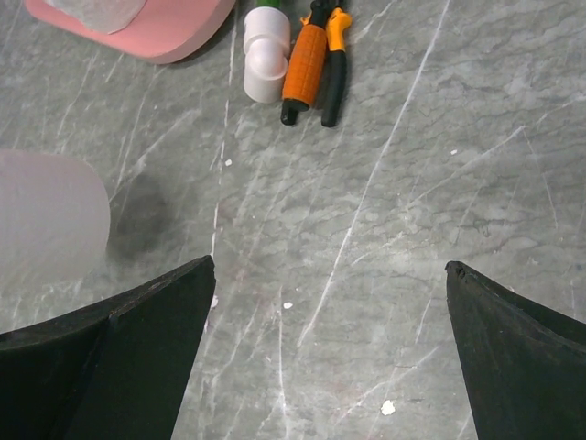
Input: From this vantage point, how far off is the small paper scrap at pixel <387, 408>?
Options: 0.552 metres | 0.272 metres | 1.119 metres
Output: 0.272 metres
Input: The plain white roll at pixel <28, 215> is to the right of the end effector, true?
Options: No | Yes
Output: No
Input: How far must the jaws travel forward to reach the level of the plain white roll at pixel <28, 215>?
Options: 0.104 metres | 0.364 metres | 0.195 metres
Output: 0.104 metres
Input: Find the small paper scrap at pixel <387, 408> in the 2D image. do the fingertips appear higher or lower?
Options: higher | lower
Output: higher
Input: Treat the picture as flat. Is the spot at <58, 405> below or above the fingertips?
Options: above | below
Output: below
